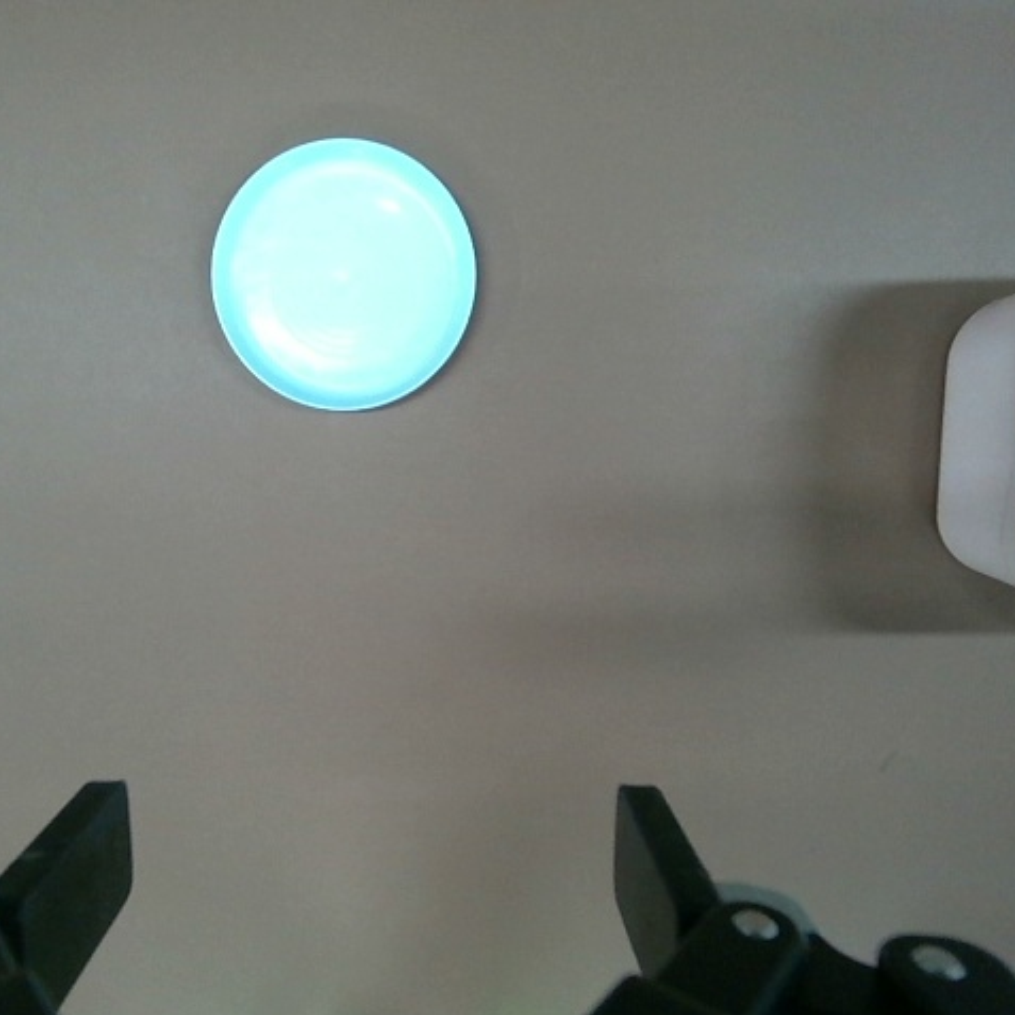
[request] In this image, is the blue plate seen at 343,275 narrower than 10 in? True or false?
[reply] True.
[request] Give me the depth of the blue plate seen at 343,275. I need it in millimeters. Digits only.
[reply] 585
